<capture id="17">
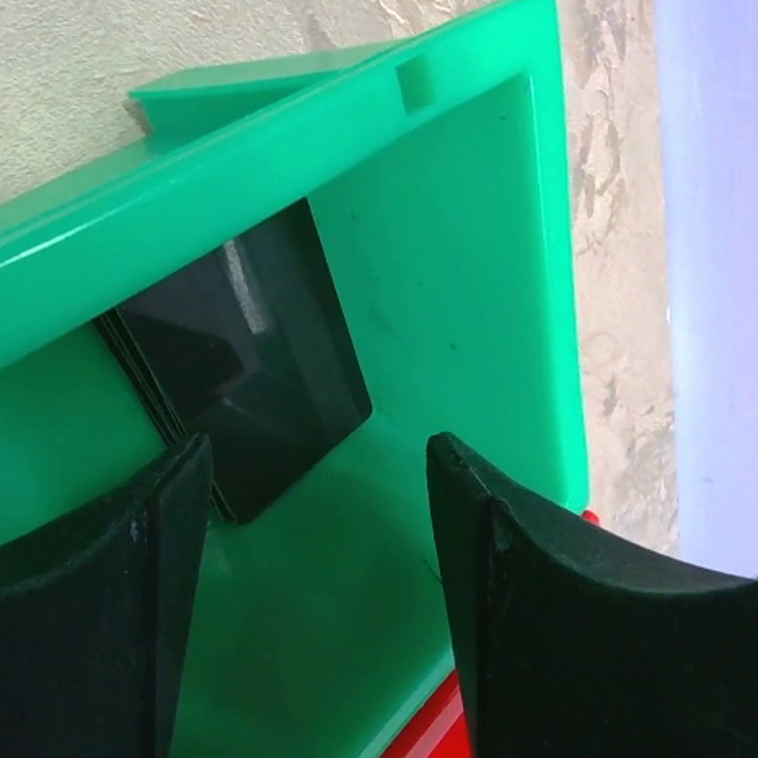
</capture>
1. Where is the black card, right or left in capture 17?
left
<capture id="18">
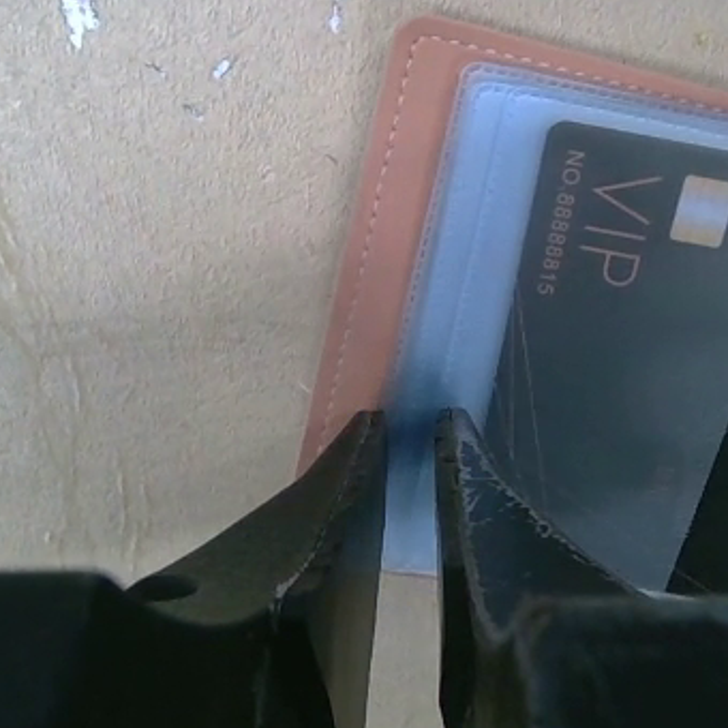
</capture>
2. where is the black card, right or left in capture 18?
right
